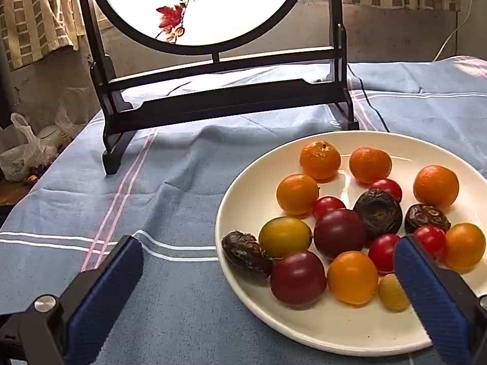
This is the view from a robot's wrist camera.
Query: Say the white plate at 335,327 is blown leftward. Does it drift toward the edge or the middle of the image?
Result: the middle
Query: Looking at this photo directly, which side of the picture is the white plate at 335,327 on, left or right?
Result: right
